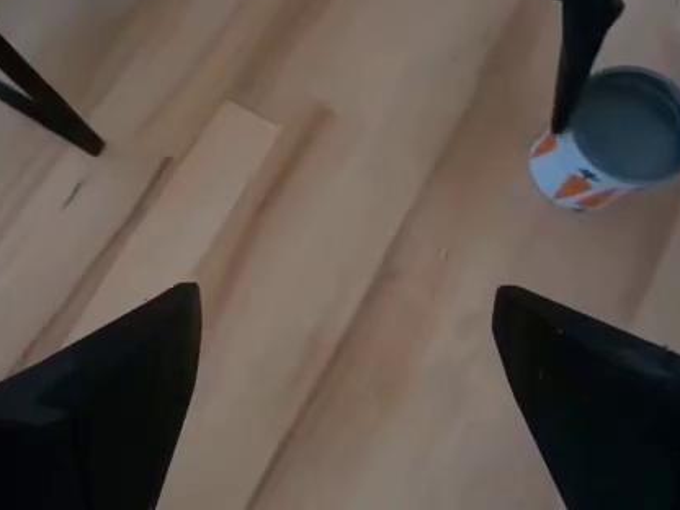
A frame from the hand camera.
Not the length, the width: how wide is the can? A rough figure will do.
Approx. 6 centimetres.
